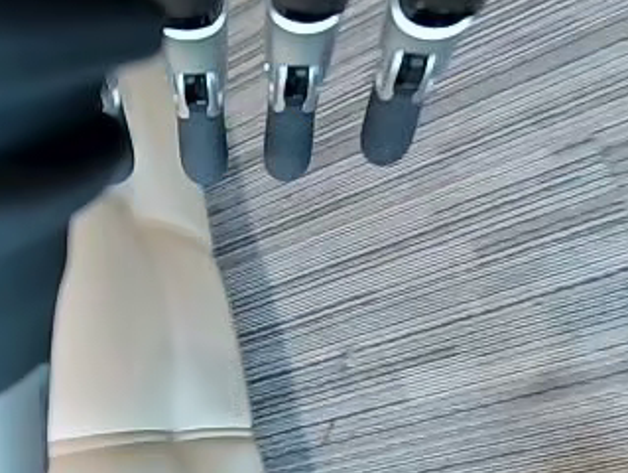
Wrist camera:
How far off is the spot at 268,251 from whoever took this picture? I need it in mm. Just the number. 691
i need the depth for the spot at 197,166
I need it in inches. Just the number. 7.6
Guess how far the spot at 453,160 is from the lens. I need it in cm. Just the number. 66.9
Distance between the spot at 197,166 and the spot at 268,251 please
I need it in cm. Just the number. 50.0
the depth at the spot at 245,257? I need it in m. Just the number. 0.697
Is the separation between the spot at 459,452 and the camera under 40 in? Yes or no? Yes
